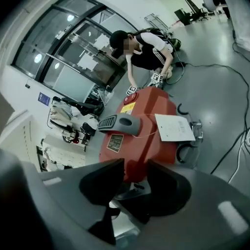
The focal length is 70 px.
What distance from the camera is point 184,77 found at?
497mm

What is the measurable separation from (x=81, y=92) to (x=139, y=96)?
9.145ft

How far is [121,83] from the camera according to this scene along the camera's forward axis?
6.875ft

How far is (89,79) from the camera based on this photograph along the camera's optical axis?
2124 millimetres

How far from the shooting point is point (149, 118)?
0.133m

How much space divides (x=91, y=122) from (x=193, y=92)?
7.797 feet

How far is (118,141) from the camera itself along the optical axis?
6.63 inches

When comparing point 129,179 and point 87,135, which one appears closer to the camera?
point 129,179

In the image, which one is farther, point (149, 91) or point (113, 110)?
point (113, 110)

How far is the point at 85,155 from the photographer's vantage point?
247.6 cm

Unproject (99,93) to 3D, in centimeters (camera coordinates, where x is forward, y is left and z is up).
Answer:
(217.1, 79.5, 94.8)

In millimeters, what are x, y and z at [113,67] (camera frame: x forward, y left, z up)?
(2118, 457, 1912)

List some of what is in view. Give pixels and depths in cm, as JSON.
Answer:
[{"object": "white sheet", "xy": [174, 128], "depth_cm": 11.6}, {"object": "grey handle", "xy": [119, 124], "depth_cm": 12.2}]

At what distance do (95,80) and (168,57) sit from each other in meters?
2.371

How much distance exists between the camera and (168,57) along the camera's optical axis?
0.464 meters

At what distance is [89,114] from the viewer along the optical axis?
2.257 meters

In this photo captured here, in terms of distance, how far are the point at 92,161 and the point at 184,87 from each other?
222.9cm

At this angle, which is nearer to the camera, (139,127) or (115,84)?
(139,127)
